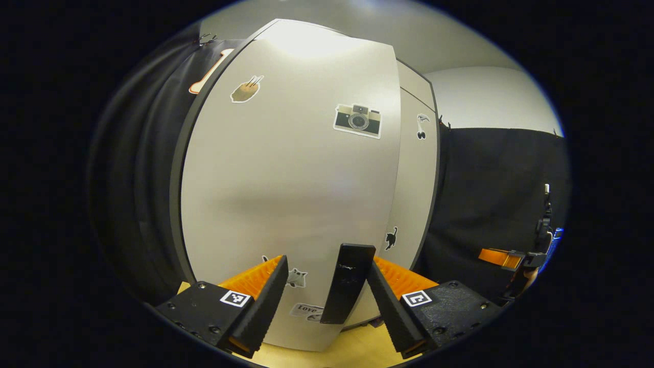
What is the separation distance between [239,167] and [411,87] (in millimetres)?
470

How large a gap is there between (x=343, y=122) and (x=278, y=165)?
0.080 m

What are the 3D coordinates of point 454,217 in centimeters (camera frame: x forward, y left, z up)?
(66.5, -67.3, -19.3)

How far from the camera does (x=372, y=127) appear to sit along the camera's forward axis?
155 mm

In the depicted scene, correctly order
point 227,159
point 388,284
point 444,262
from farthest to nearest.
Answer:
1. point 444,262
2. point 227,159
3. point 388,284

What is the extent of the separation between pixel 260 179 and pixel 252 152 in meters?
0.030

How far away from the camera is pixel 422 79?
1.179 ft

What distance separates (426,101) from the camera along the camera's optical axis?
1.191 feet

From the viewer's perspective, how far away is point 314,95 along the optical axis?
0.488 feet

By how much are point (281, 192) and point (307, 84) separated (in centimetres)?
13.5

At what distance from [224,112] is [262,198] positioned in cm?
11.3

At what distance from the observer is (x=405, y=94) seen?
32.4cm

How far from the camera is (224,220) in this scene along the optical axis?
0.438 ft

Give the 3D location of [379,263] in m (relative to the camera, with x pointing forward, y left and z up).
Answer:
(0.123, -0.045, -0.077)

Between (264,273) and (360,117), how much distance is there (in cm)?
18.3

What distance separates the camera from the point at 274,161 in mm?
142

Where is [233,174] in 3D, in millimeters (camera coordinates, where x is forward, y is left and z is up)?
(136, 89, 13)

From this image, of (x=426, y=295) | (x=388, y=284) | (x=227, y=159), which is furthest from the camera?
(x=227, y=159)

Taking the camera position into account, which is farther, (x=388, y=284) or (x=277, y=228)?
(x=277, y=228)

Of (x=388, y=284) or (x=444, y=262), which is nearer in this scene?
(x=388, y=284)

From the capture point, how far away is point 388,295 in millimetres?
71

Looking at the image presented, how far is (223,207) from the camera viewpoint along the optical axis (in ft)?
0.437
